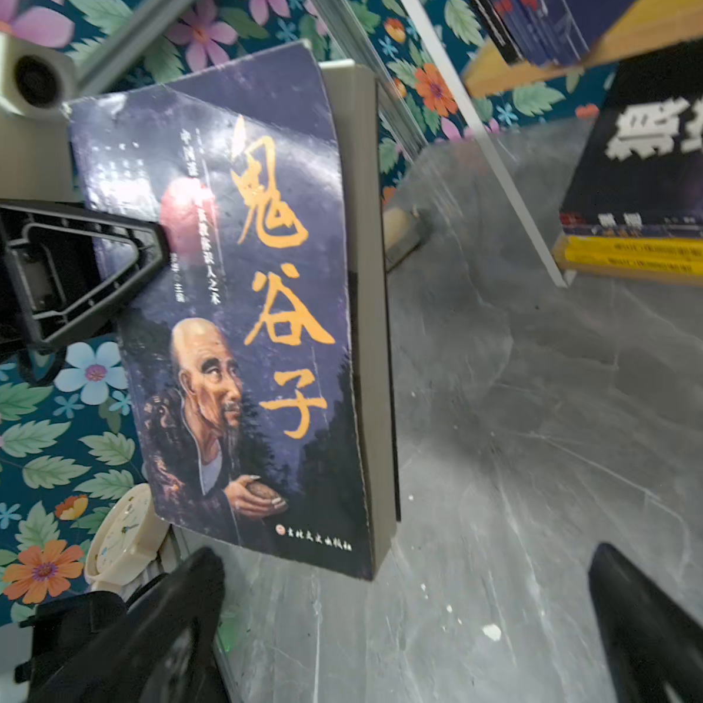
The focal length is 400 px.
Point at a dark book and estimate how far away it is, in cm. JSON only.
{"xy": [212, 152], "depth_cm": 16.2}
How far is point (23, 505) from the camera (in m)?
0.55
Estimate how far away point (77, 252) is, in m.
0.20
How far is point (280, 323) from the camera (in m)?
0.17
